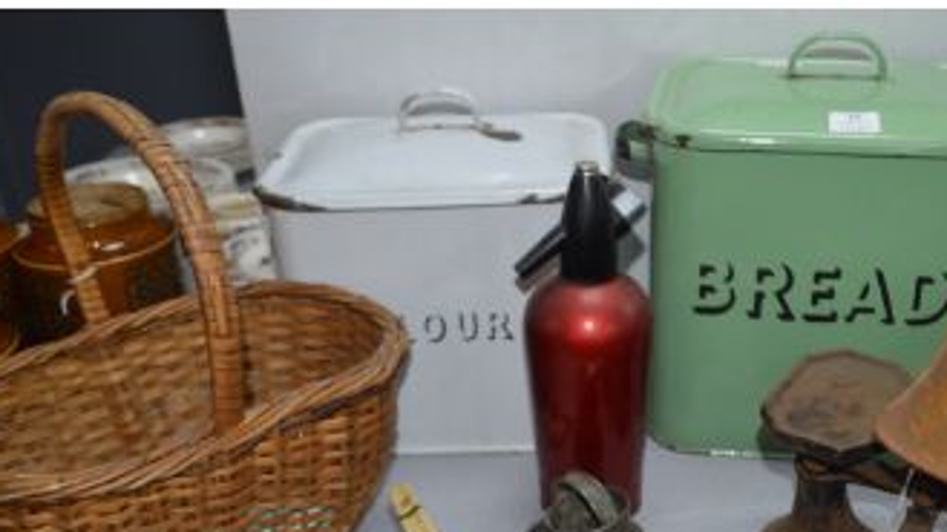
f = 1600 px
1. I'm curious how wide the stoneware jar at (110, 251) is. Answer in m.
0.14 m
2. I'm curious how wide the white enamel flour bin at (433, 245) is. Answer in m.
0.28 m
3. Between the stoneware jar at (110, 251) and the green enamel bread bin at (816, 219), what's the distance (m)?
0.59 m
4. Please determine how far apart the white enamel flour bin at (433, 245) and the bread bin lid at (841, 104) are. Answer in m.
0.35 m
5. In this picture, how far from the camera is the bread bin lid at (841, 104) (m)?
1.31 m
